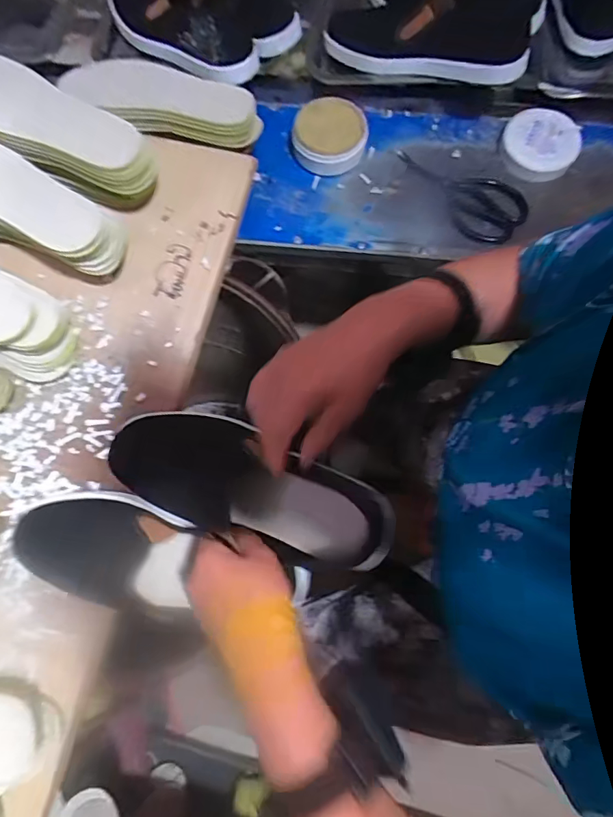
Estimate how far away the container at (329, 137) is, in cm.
65.2
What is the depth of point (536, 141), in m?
0.620
